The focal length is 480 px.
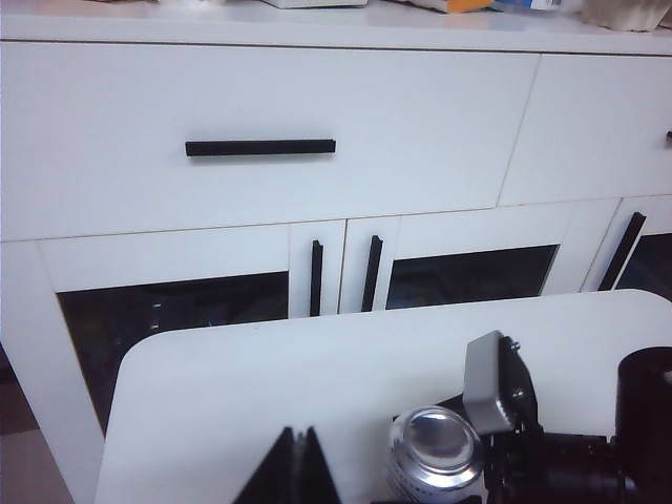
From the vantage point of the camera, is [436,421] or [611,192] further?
[611,192]

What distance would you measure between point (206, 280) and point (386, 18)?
14.08 inches

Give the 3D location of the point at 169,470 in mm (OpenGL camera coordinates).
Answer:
(-153, -190, -418)

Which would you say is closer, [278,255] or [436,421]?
[436,421]

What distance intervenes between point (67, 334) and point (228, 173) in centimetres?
27.7

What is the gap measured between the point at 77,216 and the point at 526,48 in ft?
1.64

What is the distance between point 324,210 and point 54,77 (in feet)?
0.95

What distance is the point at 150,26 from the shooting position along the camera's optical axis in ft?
1.34

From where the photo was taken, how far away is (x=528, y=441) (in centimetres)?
32.0

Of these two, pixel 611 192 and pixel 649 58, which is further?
pixel 611 192

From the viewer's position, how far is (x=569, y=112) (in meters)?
0.57

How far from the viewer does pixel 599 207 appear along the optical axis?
2.204ft

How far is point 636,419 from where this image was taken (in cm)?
28.4

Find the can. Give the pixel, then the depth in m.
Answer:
(440, 454), 0.325 m

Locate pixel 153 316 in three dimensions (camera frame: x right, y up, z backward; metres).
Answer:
(-0.234, -0.078, -0.585)

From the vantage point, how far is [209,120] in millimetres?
464

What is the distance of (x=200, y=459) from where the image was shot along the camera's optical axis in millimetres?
429

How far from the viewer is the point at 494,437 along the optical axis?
12.81 inches
